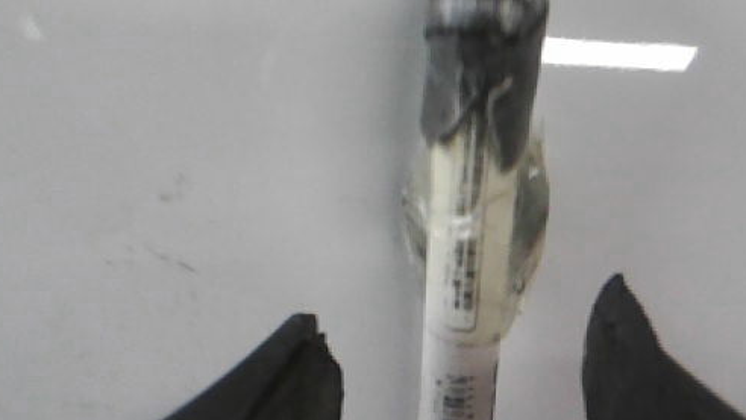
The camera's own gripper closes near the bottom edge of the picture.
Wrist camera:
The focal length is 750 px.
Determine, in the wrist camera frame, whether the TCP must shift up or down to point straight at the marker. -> up
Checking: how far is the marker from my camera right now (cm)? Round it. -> 13 cm
